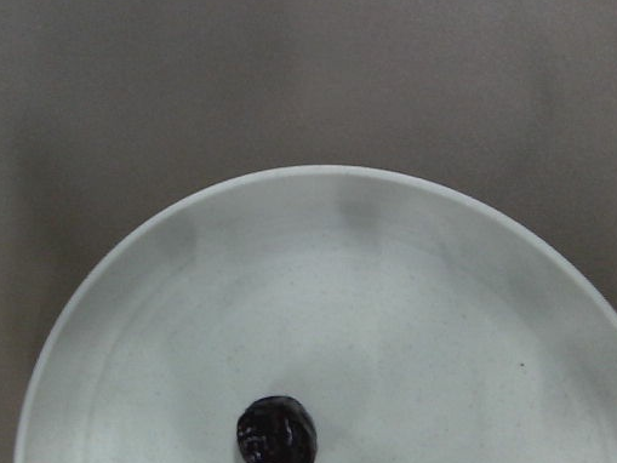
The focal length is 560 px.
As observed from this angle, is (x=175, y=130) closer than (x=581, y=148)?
No

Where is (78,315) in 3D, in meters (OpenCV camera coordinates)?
(-0.075, 0.027, 0.181)

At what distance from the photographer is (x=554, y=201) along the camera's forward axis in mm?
188

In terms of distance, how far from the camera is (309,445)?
0.605ft

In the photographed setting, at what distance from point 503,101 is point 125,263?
138 mm

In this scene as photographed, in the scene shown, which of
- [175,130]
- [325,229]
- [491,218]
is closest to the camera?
[491,218]

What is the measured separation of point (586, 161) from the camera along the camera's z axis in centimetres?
18.7

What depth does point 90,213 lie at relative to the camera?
0.21 meters

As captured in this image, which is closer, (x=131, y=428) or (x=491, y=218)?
(x=491, y=218)

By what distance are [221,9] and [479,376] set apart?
160mm

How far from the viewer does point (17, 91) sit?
0.22 meters

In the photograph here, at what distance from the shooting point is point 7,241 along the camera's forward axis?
0.708ft

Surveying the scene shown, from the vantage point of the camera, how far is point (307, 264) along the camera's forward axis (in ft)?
0.63

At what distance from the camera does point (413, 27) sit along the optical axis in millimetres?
198

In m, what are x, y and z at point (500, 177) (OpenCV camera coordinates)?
(0.064, -0.018, 0.191)

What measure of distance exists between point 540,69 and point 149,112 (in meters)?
0.14

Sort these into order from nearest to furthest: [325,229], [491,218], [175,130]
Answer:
1. [491,218]
2. [325,229]
3. [175,130]

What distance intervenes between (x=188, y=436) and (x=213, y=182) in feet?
0.30

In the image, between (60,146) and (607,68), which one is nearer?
(607,68)

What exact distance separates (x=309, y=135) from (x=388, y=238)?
0.157 feet

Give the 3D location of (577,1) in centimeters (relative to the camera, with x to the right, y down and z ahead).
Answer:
(9.1, -7.8, 19.1)

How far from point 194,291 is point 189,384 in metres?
0.03

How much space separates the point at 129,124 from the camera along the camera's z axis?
0.21m
